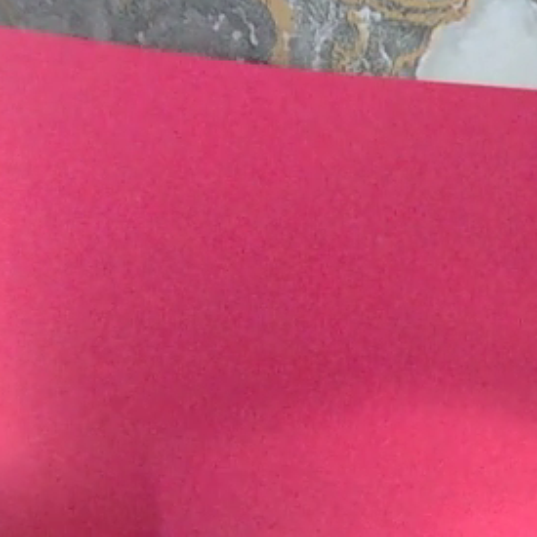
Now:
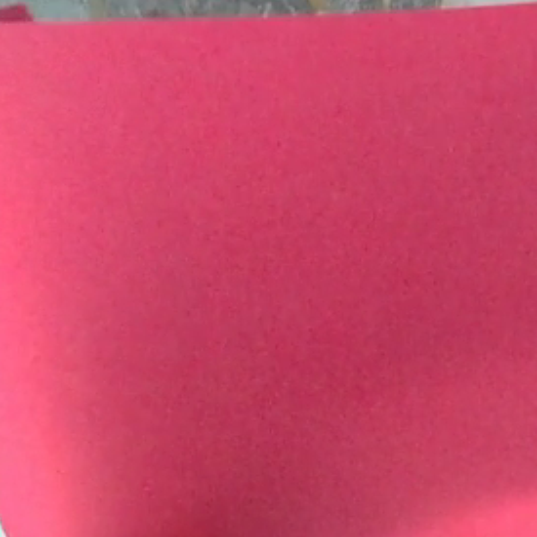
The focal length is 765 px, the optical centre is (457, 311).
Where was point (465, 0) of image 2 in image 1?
[453, 49]
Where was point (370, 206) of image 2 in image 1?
[331, 242]
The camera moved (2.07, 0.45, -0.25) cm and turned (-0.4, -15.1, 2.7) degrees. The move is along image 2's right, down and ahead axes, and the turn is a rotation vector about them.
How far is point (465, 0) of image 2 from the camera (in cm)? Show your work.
In image 1: (453, 49)
Lens distortion: small
Corrected for the turn = (453, 49) rotated by (0.4, 15.1, -2.7) degrees = (646, 30)
Disparity in x = 646 − 465 = 181 px
Pixels from centre = 646 − 457 = 189 px
Depth = (focal length × move right − pixels from centre × move ahead) ÷ disparity = (765 × 2.07 − 189 × (-0.25)) ÷ 181 = (1583.55 − (-47.25)) ÷ 181 = 1630.8 ÷ 181 = 9.0 cm
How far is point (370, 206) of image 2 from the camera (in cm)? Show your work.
In image 1: (331, 242)
Lens distortion: small
Corrected for the turn = (331, 242) rotated by (0.4, 15.1, -2.7) degrees = (531, 238)
Disparity in x = 531 − 370 = 161 px
Pixels from centre = 531 − 457 = 74 px
Depth = (focal length × move right − pixels from centre × move ahead) ÷ disparity = (765 × 2.07 − 74 × (-0.25)) ÷ 161 = (1583.55 − (-18.5)) ÷ 161 = 1602.05 ÷ 161 = 10.0 cm
